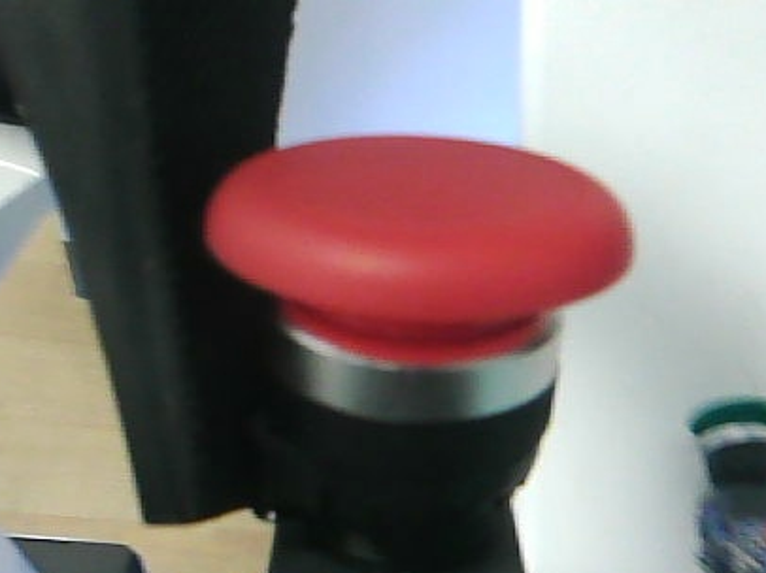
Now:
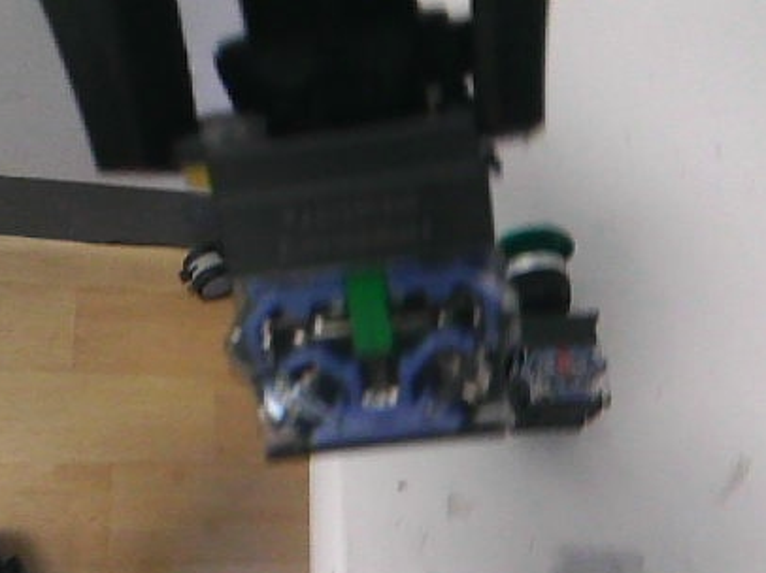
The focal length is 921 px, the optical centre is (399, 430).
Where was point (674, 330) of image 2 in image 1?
out of view
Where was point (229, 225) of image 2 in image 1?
moved
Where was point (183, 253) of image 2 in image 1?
hidden
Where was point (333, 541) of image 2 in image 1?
out of view
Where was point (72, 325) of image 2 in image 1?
hidden
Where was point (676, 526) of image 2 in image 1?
out of view
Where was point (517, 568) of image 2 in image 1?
out of view
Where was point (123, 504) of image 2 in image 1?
hidden
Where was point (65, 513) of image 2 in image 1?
out of view
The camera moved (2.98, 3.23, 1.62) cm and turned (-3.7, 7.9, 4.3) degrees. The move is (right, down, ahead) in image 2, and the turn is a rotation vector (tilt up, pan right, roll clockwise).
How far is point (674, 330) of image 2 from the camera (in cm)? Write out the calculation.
Match in image 1: out of view, so can't triangulate
Depth ≈ 40.5 cm
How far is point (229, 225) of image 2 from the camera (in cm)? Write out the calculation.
Match in image 1: it moved, so can't triangulate
Depth ≈ 11.6 cm
